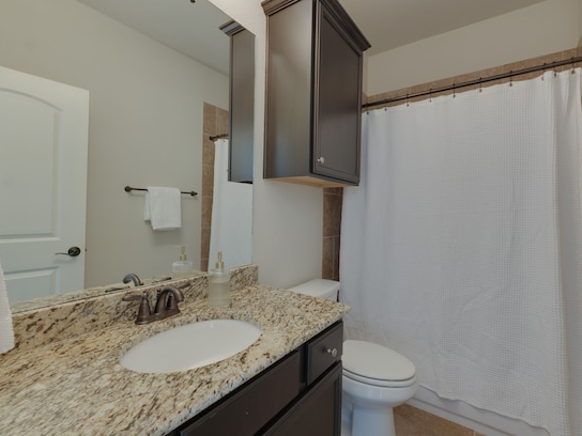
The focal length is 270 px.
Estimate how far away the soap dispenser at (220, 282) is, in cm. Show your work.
Edges: (218, 251), (218, 307)
True span ≈ 21.6 cm
Span in pixels = 307 − 251 = 56 px
Distance = focal length × true span / span in pixels = 270 × 21.6 / 56 = 104.1 cm
